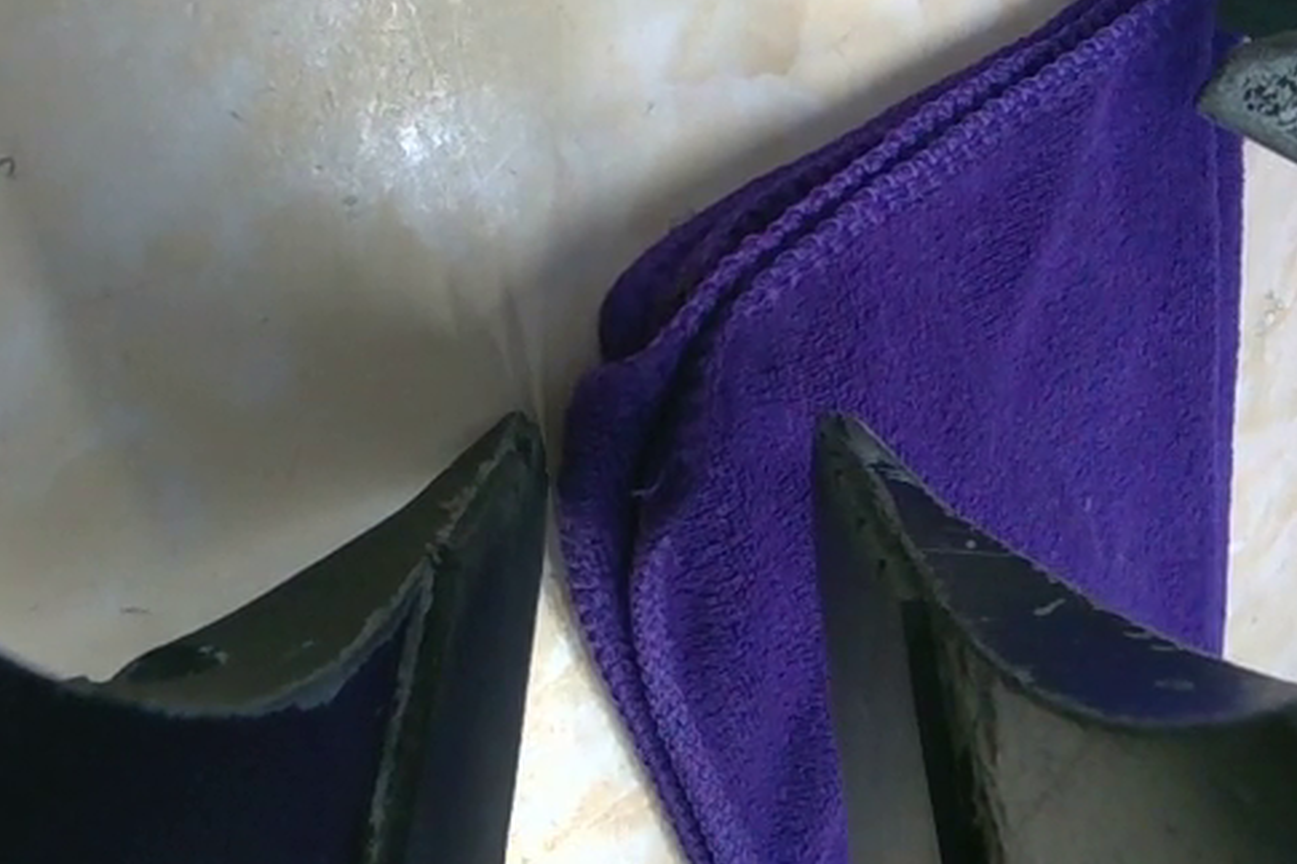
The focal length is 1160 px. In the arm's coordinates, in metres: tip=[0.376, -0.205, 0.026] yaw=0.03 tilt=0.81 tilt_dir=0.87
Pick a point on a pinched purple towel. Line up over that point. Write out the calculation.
Pinched purple towel: pixel (958, 282)
Going straight down, the gripper lands at: (643, 425)
Offset right in the image ≈ 0.064 m
Offset up in the image ≈ 0.009 m
Image right, in the arm's axes = (cos(yaw), sin(yaw)) = (cos(0.03), sin(0.03)) = (1.000, 0.030)
Image up, in the arm's axes = (-sin(yaw), cos(yaw)) = (-0.030, 1.000)
Move = offset right × image right + offset up × image up = 0.064 × (1.000, 0.030) + 0.009 × (-0.030, 1.000) = (0.064, 0.011) m
New position = tip + move = (0.376, -0.205) + (0.064, 0.011) = (0.440, -0.194) m
Distance to move = √(0.064² + 0.011²) = 0.065 m
Lined up before the move (within 0.02 m)? 0.065 ≥ 0.02, so no
